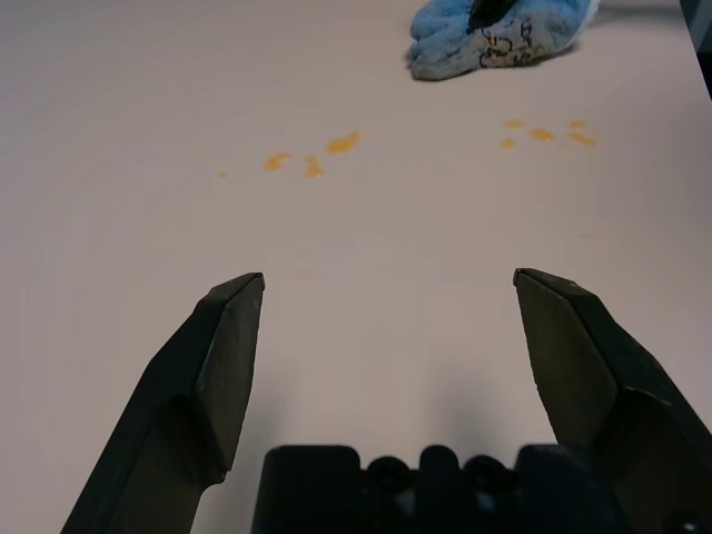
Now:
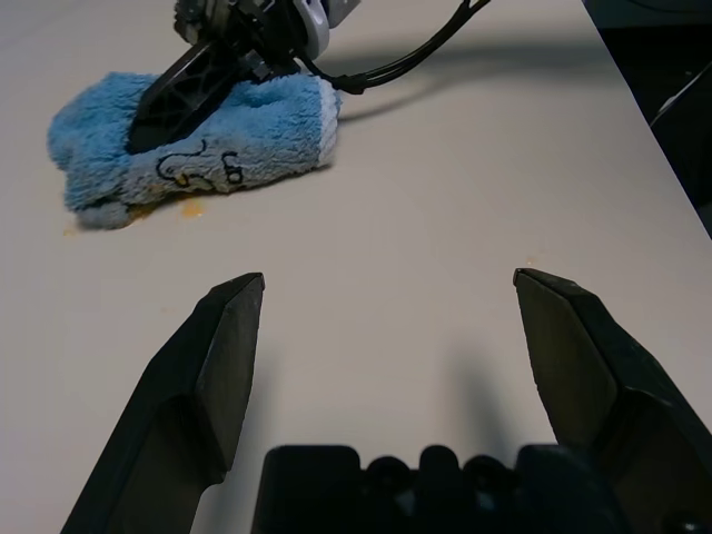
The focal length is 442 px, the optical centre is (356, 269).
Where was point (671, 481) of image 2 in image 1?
on the gripper
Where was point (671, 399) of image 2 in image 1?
on the gripper
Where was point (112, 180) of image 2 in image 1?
moved
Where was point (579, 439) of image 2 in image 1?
on the gripper
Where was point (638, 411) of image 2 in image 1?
on the gripper
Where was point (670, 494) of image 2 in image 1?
on the gripper
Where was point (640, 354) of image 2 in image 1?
on the gripper
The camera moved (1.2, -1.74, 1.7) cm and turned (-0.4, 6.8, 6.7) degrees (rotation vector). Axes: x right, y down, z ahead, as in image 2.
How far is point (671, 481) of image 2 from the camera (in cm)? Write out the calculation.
Match in image 1: it moves with the camera, so can't triangulate
Depth by eye ≈ 7.0 cm
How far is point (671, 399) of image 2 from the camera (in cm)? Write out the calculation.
Match in image 1: it moves with the camera, so can't triangulate
Depth by eye ≈ 7.3 cm
